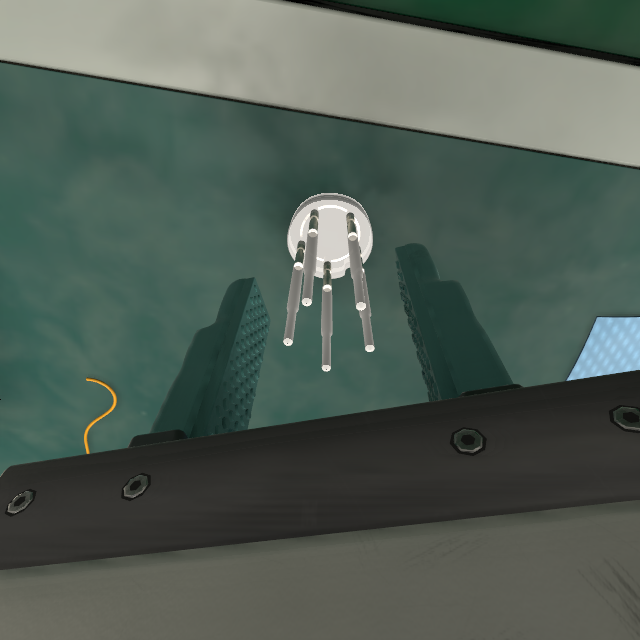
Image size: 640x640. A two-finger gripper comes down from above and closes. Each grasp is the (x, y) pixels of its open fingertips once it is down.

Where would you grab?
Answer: [[258, 283], [389, 282]]

